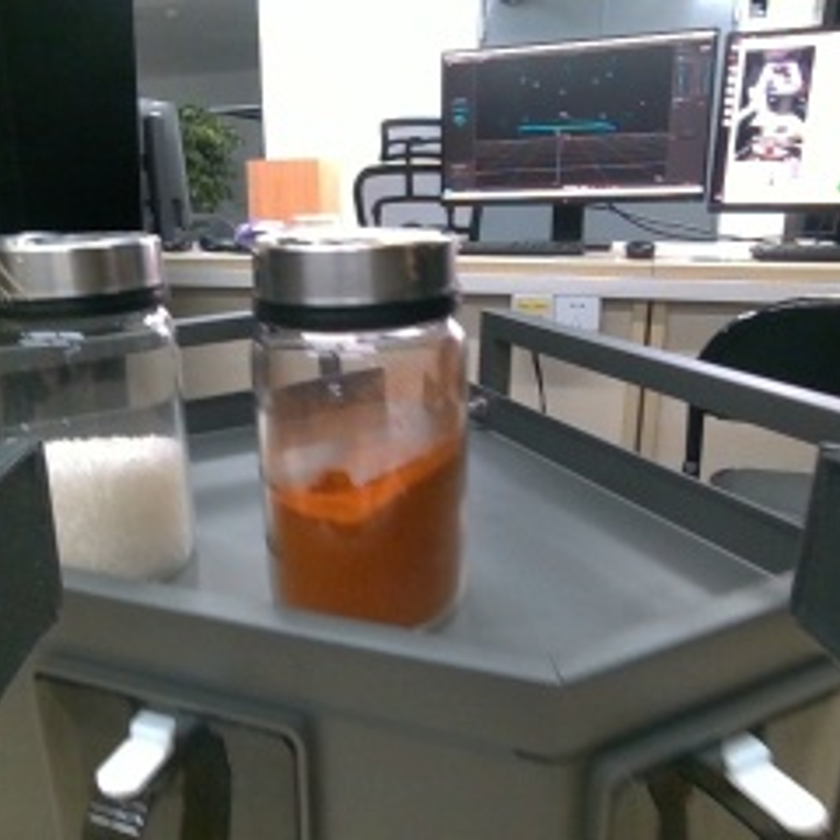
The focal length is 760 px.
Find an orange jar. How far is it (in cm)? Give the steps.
Pixel: (362, 435)
Edges: (257, 428), (467, 428)
Apparent size = 467 - 257 = 210 px
True size ≈ 6.0 cm
Depth = focal length · true size / apparent size = 760 · 6.0 / 210 = 21.7 cm
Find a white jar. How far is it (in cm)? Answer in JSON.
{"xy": [89, 411], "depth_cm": 23.4}
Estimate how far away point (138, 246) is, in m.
0.239
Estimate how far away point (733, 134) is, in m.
1.595
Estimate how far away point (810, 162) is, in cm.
154.8
